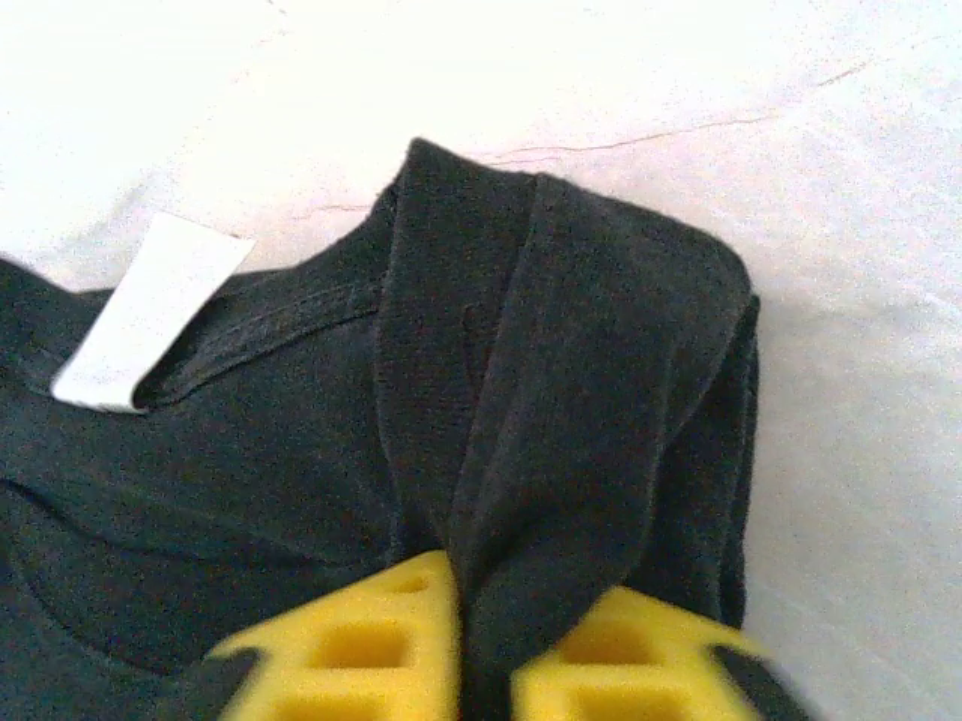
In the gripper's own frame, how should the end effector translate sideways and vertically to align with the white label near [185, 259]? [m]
left by 0.067 metres and up by 0.035 metres
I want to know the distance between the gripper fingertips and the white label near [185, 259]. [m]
0.098 metres
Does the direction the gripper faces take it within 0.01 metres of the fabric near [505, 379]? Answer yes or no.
no
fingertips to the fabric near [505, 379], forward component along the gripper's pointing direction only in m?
0.007 metres
